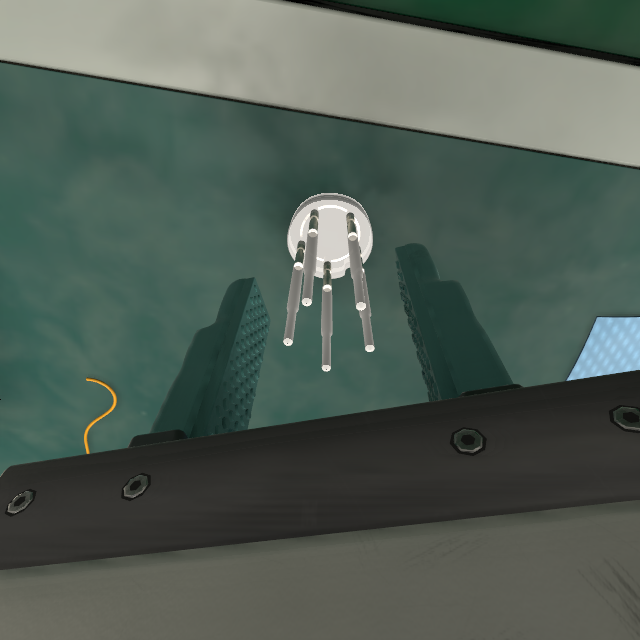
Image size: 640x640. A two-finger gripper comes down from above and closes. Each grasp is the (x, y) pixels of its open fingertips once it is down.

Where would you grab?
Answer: [[258, 283], [389, 282]]

